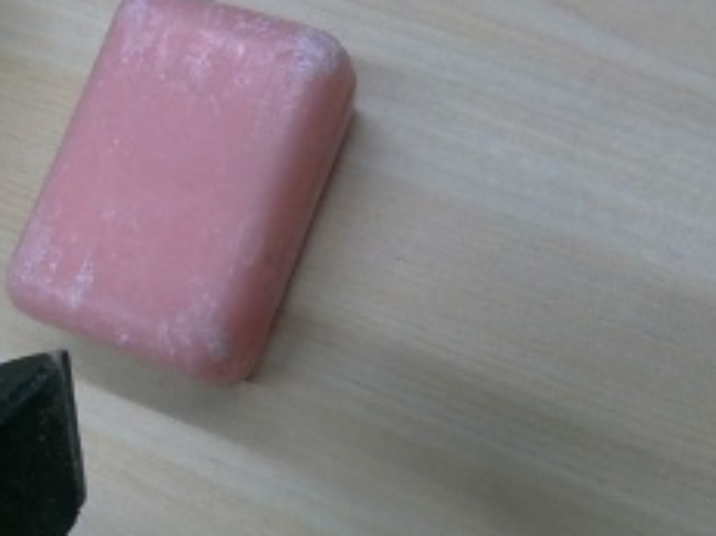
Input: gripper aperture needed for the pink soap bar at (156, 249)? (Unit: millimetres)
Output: 53mm
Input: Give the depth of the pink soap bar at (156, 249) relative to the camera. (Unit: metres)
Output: 0.133m
